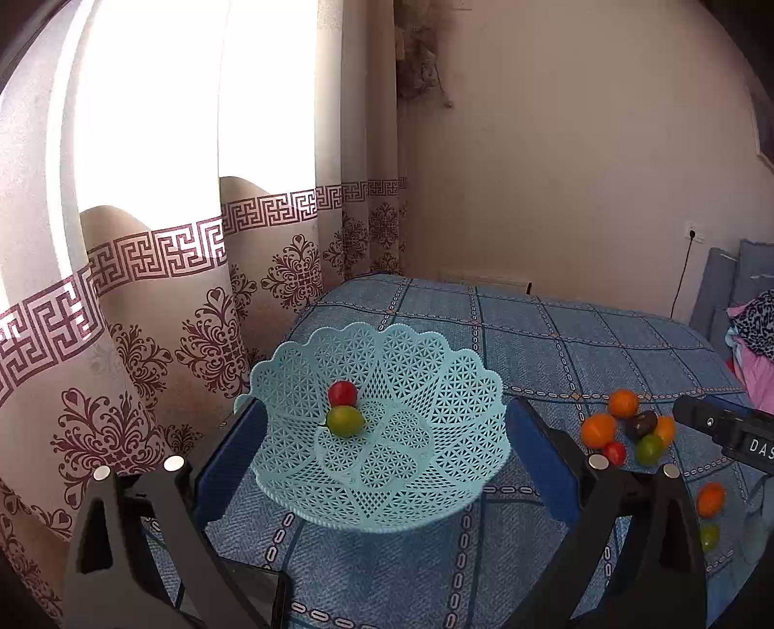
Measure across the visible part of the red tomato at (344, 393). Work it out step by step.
Physical size ~ 2.8 cm
Edge pixels: (327, 394), (357, 393)
Apparent size = sqrt((357 - 327)**2 + (394 - 393)**2) = 30 px
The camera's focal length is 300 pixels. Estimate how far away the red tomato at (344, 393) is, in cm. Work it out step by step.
Depth = focal length * physical size / apparent size = 300 * 2.8 / 30 = 28.0 cm
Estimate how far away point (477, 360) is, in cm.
26.9
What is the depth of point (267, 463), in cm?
18.7
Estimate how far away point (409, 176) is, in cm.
116.8
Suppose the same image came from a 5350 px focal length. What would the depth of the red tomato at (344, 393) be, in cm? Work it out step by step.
Depth = focal length * physical size / apparent size = 5350 * 2.8 / 30 = 499.3 cm
